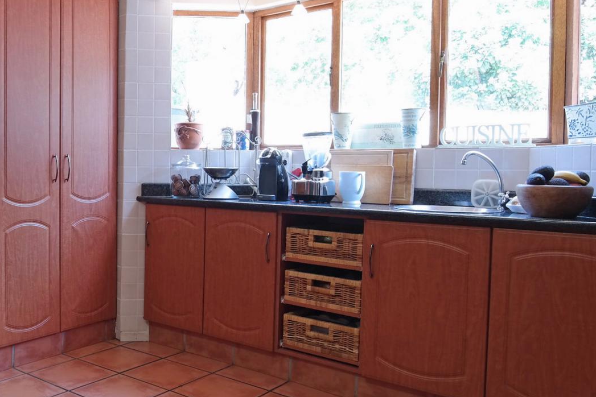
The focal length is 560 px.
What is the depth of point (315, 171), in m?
3.02
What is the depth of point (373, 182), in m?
2.94
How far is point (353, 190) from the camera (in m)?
2.87
